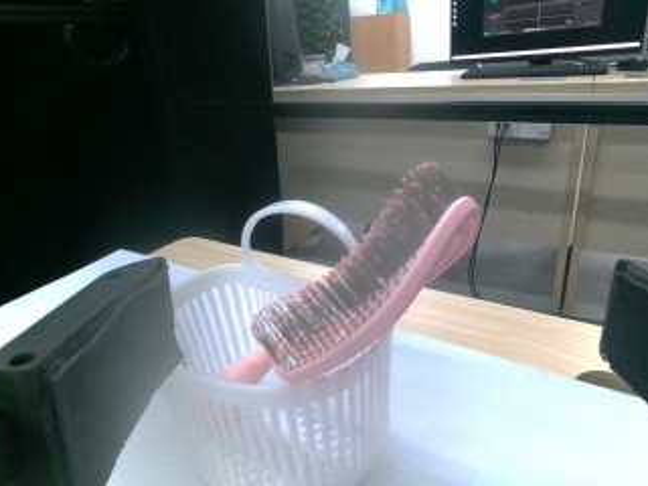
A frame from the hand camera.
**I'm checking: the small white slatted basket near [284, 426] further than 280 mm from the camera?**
No

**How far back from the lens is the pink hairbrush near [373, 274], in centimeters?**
Roughly 16.3 cm

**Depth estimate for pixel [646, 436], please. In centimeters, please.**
Roughly 24.4 cm

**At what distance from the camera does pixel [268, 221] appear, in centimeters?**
Roughly 144.5 cm

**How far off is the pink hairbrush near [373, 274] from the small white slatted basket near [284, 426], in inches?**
Roughly 3.4 in

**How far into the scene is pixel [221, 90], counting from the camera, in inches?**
Roughly 53.0 in

